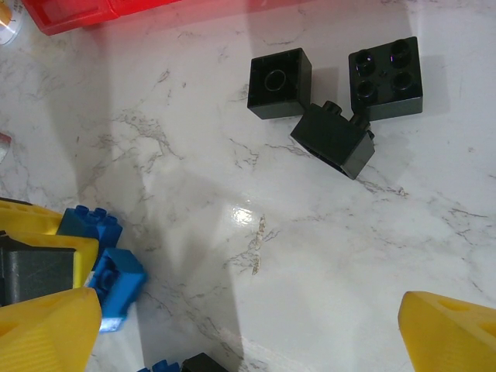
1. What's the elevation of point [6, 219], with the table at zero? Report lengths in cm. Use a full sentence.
Point [6, 219] is 6.4 cm above the table.
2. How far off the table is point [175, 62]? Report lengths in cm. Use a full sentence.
Measured up from the table, point [175, 62] is at 0.0 cm.
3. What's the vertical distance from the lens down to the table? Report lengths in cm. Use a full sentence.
The camera is 16.7 cm above the table.
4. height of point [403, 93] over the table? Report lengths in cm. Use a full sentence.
Point [403, 93] is 2.0 cm above the table.
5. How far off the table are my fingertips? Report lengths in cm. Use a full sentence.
The fingertips are 8.0 cm off the table.
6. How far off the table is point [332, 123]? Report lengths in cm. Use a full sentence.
Measured up from the table, point [332, 123] is at 3.1 cm.
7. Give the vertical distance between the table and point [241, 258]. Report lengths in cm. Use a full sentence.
Relative to the table, the height of point [241, 258] is 0.0 cm.
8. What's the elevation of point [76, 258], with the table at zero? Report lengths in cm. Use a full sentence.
Relative to the table, the height of point [76, 258] is 4.8 cm.
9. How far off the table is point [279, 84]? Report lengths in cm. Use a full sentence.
Point [279, 84] is 2.2 cm above the table.
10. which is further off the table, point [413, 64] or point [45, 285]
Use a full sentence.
Of point [413, 64] and point [45, 285], point [45, 285] is higher.
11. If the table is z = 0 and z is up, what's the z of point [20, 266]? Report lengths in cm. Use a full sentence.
Point [20, 266] is 7.8 cm above the table.
